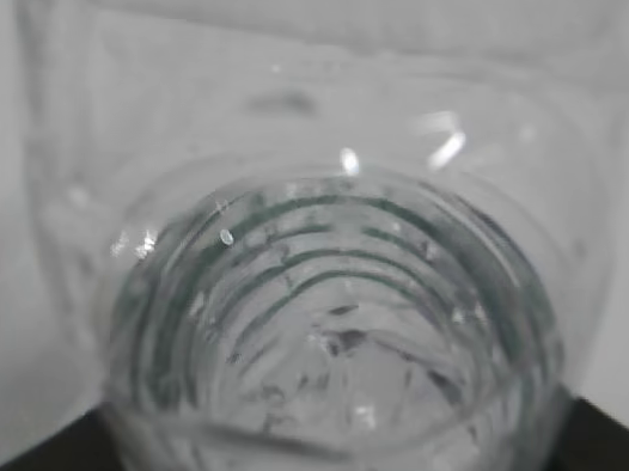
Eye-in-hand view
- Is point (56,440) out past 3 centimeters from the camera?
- yes
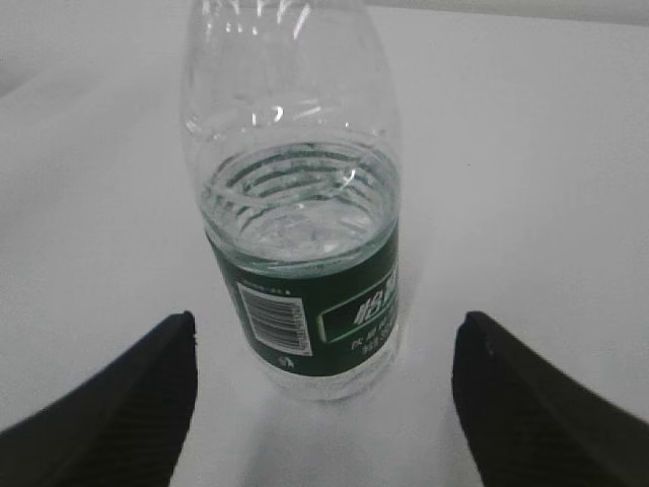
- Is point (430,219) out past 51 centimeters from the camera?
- no
